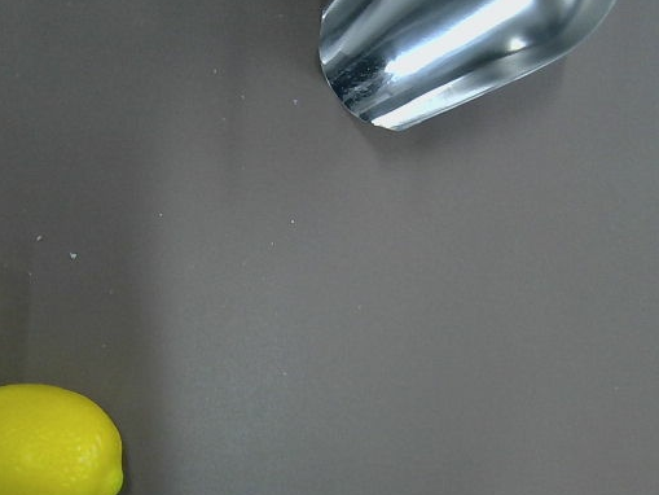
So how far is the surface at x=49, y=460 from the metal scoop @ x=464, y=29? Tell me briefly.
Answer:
It's about 29.0 cm.
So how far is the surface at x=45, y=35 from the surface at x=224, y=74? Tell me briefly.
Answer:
It's about 9.2 cm.
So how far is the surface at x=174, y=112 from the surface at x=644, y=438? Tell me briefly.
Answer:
It's about 33.9 cm.
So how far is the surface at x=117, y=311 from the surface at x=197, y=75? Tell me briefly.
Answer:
It's about 13.4 cm.
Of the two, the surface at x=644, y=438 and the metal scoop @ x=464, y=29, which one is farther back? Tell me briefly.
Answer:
The surface at x=644, y=438 is the more distant one.
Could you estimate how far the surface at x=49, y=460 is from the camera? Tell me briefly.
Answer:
Maybe 27.8 cm.
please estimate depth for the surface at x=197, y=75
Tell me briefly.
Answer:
Depth: 31.3 cm.
